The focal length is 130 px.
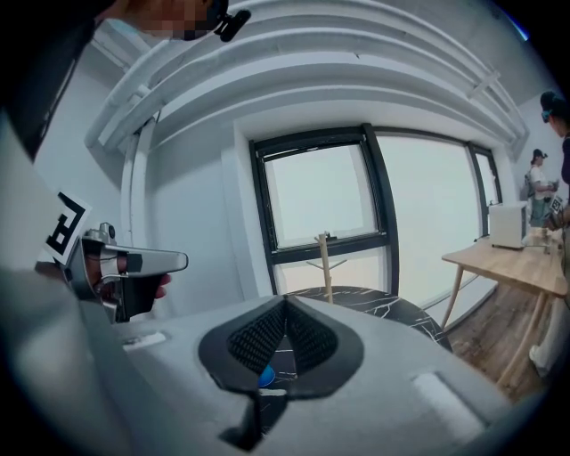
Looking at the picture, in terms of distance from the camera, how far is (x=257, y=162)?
3.057 feet

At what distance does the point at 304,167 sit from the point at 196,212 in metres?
0.82

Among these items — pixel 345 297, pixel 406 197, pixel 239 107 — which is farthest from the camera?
pixel 406 197

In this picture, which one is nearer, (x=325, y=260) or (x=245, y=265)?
(x=325, y=260)

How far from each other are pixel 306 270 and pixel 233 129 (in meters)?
1.08

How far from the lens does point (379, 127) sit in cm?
83.9

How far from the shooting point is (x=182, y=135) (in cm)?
70.9

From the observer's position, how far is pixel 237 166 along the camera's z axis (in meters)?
0.66

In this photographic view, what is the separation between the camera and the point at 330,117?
758 mm

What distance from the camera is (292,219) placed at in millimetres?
1020

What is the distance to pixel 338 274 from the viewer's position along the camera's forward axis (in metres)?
0.97

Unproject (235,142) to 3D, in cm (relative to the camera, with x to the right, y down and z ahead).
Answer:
(-29.2, -49.0, 66.5)

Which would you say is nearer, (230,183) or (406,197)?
(230,183)

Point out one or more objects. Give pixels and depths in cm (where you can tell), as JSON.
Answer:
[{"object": "blue cup", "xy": [265, 378]}, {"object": "mug tree", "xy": [326, 265], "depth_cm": 44.0}]

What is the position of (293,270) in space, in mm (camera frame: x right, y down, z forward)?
(53, 323, 1003)

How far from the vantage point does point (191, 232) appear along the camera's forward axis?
0.71 metres

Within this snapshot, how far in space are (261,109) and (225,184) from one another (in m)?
0.51

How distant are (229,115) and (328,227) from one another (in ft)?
3.41
